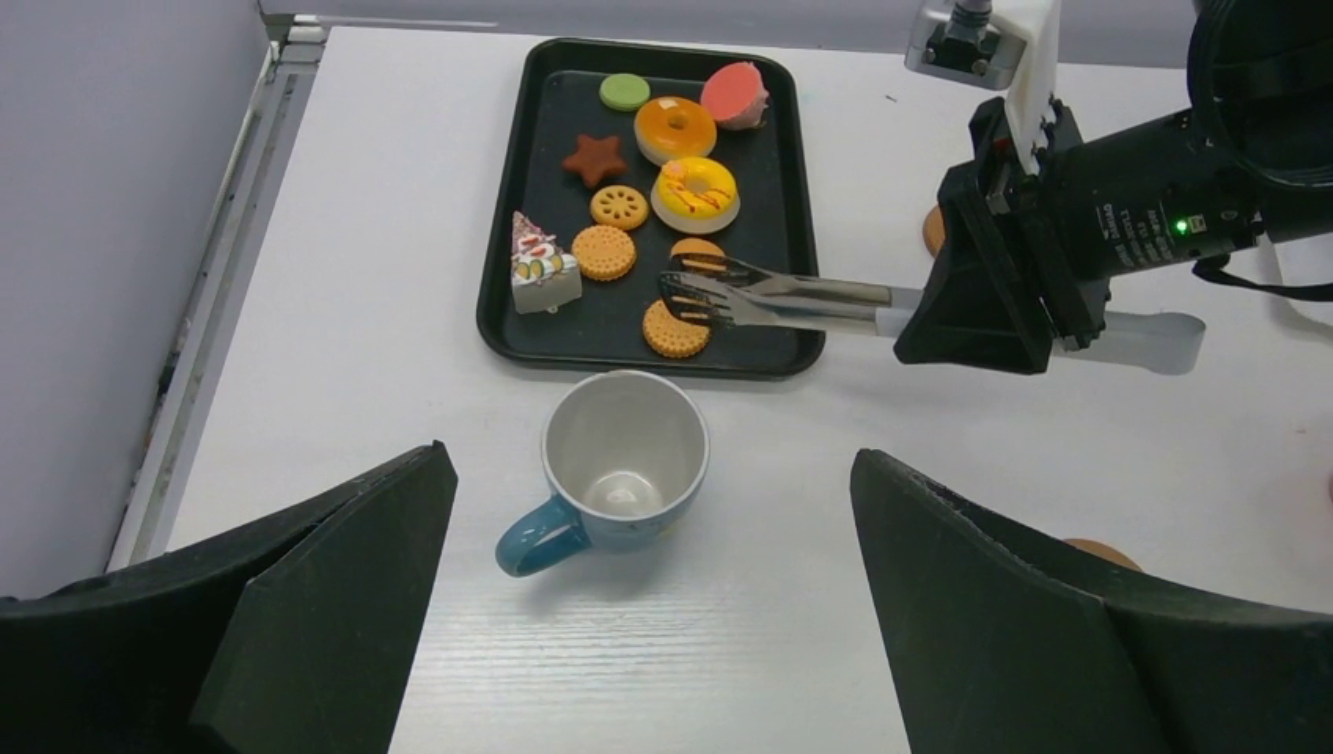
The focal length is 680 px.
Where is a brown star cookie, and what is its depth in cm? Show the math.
Pixel: (594, 161)
Edges: (563, 161), (623, 161)
Apparent span = 623 - 563 = 60 px
Physical span ≈ 4.8 cm
Distance from the camera = focal length × physical span / apparent span = 680 × 4.8 / 60 = 54.4 cm
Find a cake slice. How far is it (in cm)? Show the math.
Pixel: (543, 275)
Edges: (511, 263), (576, 263)
Apparent span = 576 - 511 = 65 px
Physical span ≈ 4.4 cm
Distance from the camera = focal length × physical span / apparent span = 680 × 4.4 / 65 = 46.0 cm
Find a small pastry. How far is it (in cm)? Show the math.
Pixel: (673, 124)
Edges: (635, 131), (716, 131)
Apparent span = 716 - 635 = 81 px
Physical span ≈ 6.7 cm
Distance from the camera = focal length × physical span / apparent span = 680 × 6.7 / 81 = 56.2 cm
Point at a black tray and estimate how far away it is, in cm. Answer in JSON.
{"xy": [585, 336], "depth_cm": 48.2}
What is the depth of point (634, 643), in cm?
38.5
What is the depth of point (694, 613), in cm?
39.6
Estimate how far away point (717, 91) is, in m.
0.588
